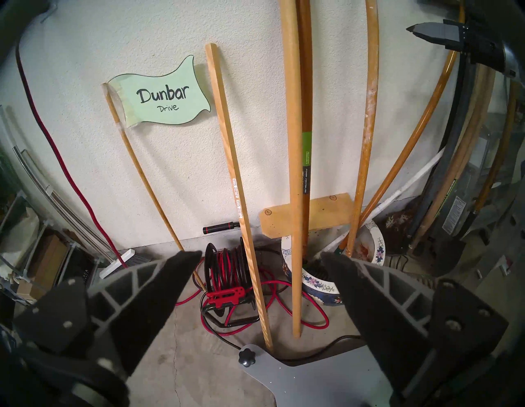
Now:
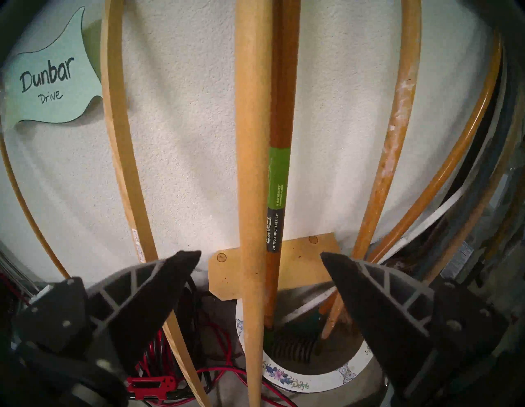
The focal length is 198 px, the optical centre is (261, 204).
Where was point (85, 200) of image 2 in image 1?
[182, 174]
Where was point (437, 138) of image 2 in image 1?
[417, 116]
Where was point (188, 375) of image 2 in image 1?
[256, 277]
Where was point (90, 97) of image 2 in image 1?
[200, 109]
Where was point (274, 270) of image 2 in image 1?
[306, 208]
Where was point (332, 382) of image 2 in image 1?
hidden
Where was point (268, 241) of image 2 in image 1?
[302, 187]
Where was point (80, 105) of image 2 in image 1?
[192, 114]
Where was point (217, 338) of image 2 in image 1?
[264, 278]
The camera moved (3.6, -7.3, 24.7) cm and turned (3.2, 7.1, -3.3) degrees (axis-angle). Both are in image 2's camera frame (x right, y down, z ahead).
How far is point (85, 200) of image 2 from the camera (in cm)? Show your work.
Match in image 1: (182, 174)
Lens distortion: too large to triangulate
Depth by eye ≈ 36.1 cm
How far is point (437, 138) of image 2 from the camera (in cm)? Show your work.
Match in image 1: (417, 116)
Lens distortion: too large to triangulate
Depth by eye ≈ 41.6 cm
